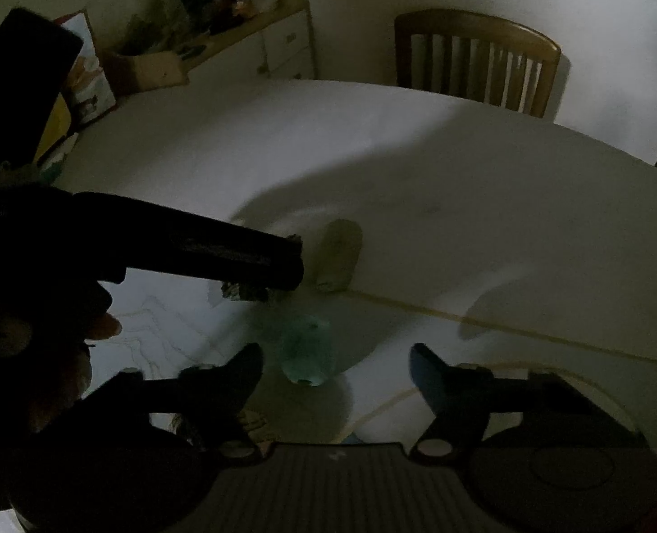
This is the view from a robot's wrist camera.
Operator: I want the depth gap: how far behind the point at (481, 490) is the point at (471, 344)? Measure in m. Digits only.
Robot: 0.140
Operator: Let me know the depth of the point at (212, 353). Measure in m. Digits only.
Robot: 0.195
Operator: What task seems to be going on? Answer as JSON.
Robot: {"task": "handling small objects on a table with a gripper"}
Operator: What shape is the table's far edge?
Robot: The table's far edge is curved.
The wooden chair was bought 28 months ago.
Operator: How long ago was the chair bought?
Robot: 28 months ago
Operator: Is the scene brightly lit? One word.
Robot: No
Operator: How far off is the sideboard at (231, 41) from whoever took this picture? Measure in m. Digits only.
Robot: 0.598
